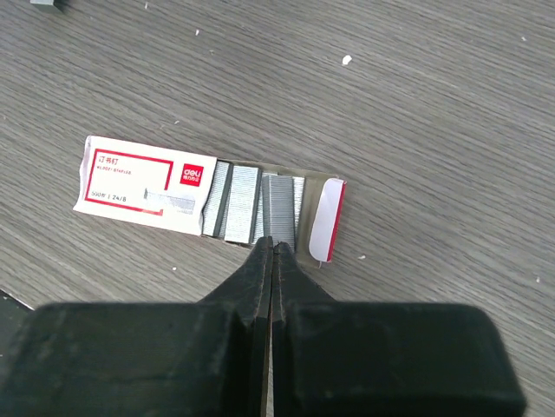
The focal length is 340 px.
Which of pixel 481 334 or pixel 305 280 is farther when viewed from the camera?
pixel 305 280

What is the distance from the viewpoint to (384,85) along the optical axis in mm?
164

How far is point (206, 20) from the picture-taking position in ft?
0.588

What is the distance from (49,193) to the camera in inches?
7.20

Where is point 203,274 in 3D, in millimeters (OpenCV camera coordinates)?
(-37, 33, 168)

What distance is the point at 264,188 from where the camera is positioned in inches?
6.22

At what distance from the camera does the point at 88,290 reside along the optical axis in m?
0.175

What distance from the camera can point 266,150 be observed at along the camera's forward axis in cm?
16.9

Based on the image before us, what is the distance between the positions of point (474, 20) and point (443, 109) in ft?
0.152

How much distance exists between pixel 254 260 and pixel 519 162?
0.129 metres

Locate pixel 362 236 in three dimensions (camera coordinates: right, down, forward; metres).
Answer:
(0.039, 0.013, 0.159)

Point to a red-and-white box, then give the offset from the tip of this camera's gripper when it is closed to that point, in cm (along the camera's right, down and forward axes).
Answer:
(139, 182), offset (-6.5, -3.0, 1.4)

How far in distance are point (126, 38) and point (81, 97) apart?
0.041 metres

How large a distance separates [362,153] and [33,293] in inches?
7.32

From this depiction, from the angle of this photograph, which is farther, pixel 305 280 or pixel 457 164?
pixel 457 164

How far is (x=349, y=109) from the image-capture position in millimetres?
165

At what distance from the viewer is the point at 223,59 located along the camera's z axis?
17.6 cm

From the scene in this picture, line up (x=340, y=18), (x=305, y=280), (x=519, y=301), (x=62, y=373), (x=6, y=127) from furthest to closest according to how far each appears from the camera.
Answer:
(x=6, y=127) > (x=340, y=18) > (x=519, y=301) > (x=305, y=280) > (x=62, y=373)
